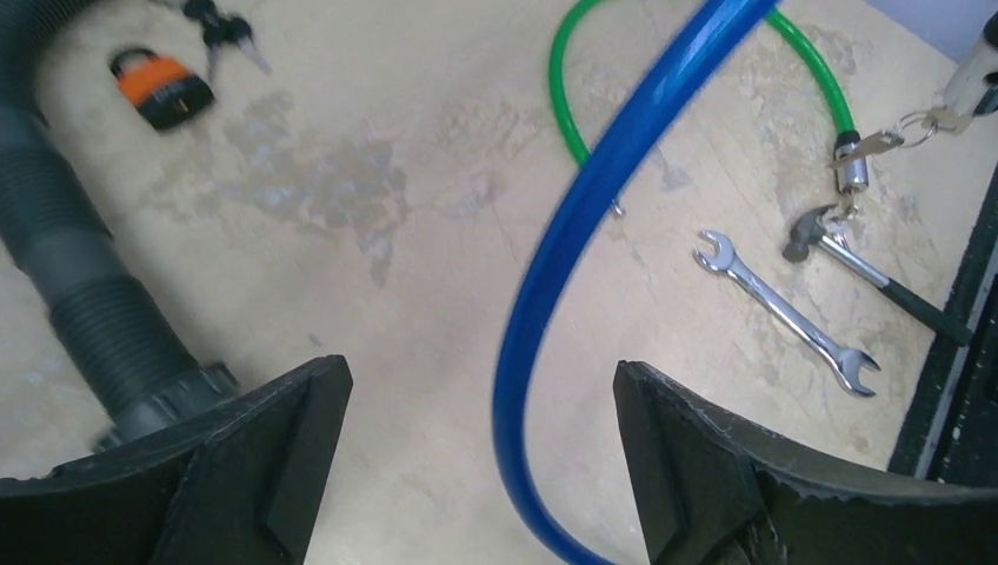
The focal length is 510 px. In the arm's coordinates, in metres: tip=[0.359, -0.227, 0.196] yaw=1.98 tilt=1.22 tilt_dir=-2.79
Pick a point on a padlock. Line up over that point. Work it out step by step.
Padlock: pixel (167, 93)
Where the gripper would land: (447, 432)
Gap right in the picture ≈ -0.199 m
Gap up in the picture ≈ 0.212 m
Picture right, in the arm's axes = (cos(yaw), sin(yaw)) = (cos(1.98), sin(1.98)) = (-0.398, 0.917)
Picture up, in the arm's axes = (-sin(yaw), cos(yaw)) = (-0.917, -0.398)
Move = gap right × picture right + gap up × picture up = -0.199 × (-0.398, 0.917) + 0.212 × (-0.917, -0.398) = (-0.115, -0.267) m
Goal = tip + move = (0.359, -0.227) + (-0.115, -0.267) = (0.244, -0.494) m
Distance to move = √((-0.115)² + (-0.267)²) = 0.291 m
Lined up before moving (within 0.02 m)? 0.291 ≥ 0.02, so no
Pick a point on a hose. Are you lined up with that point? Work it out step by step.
Hose: pixel (531, 308)
Where the gripper would land: (447, 432)
Gap right in the picture ≈ 0.013 m
Gap up in the picture ≈ 0.015 m
Picture right, in the arm's axes = (cos(yaw), sin(yaw)) = (cos(1.98), sin(1.98)) = (-0.398, 0.917)
Picture up, in the arm's axes = (-sin(yaw), cos(yaw)) = (-0.917, -0.398)
Move = gap right × picture right + gap up × picture up = 0.013 × (-0.398, 0.917) + 0.015 × (-0.917, -0.398) = (-0.019, 0.006) m
Goal = tip + move = (0.359, -0.227) + (-0.019, 0.006) = (0.340, -0.221) m
Distance to move = √((-0.019)² + 0.006²) = 0.01992 m
Lined up (within 0.02 m)? 0.01992 < 0.02, so yes
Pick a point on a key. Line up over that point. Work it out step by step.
Key: pixel (240, 30)
Where the gripper would land: (447, 432)
Gap right in the picture ≈ -0.173 m
Gap up in the picture ≈ 0.291 m
Picture right, in the arm's axes = (cos(yaw), sin(yaw)) = (cos(1.98), sin(1.98)) = (-0.398, 0.917)
Picture up, in the arm's axes = (-sin(yaw), cos(yaw)) = (-0.917, -0.398)
Move = gap right × picture right + gap up × picture up = -0.173 × (-0.398, 0.917) + 0.291 × (-0.917, -0.398) = (-0.198, -0.274) m
Goal = tip + move = (0.359, -0.227) + (-0.198, -0.274) = (0.161, -0.501) m
Distance to move = √((-0.198)² + (-0.274)²) = 0.338 m
Lined up before moving (within 0.02 m)? 0.338 ≥ 0.02, so no
